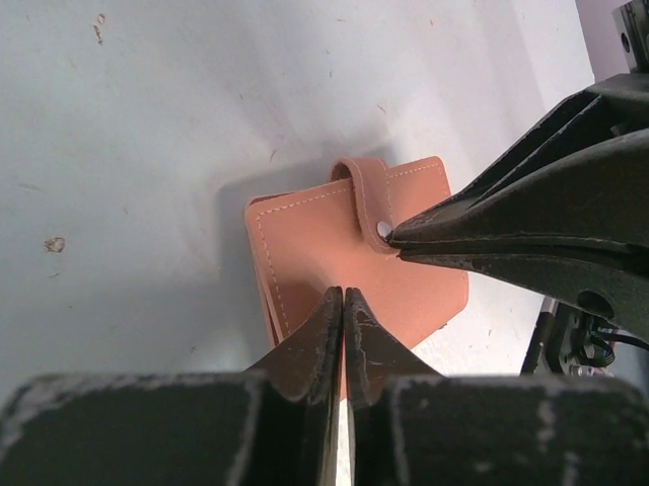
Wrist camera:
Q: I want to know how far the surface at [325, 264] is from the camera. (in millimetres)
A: Around 152 millimetres.
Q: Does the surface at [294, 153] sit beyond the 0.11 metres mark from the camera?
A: Yep.
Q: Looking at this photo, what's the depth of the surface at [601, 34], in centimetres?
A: Around 50.6 centimetres.
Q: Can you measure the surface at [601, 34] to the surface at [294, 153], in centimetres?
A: Around 53.5 centimetres.
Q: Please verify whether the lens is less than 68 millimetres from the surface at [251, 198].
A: Nope.
